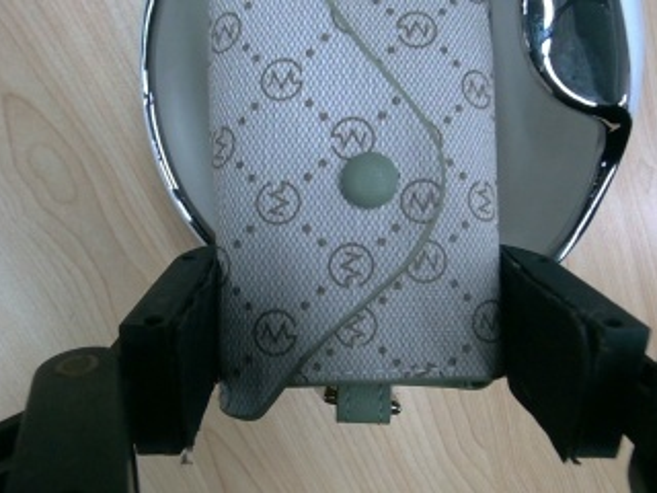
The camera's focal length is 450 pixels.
Tell me the distance between the camera and the spot at pixel column 364, row 270.
=> about 3.0 inches
Tell me the distance between the camera and the grey monogram-patterned pouch at column 354, row 194.
=> about 3.0 inches
Tell me the distance between the camera and the spot at pixel column 306, row 358.
=> about 3.0 inches
